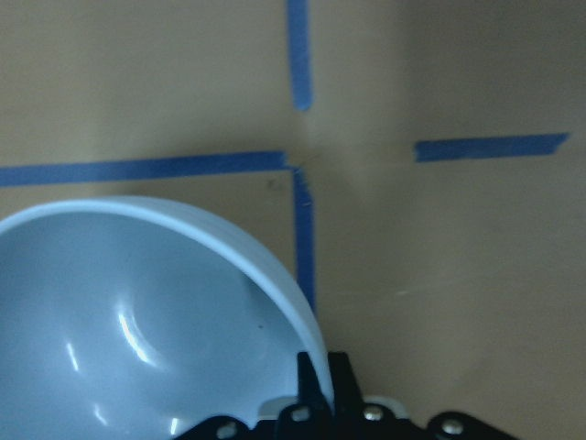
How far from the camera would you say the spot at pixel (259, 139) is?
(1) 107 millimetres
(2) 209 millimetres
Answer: 2
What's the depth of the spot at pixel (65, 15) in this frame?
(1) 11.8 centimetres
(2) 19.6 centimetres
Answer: 2
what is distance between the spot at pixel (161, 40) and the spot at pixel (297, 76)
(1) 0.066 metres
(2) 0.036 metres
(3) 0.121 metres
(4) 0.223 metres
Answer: 1
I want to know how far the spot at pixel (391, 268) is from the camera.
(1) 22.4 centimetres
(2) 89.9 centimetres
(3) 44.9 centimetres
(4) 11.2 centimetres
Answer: 1
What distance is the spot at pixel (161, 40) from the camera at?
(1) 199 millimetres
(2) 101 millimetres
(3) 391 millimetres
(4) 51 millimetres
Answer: 1
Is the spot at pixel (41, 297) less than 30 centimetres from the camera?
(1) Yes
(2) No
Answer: 1
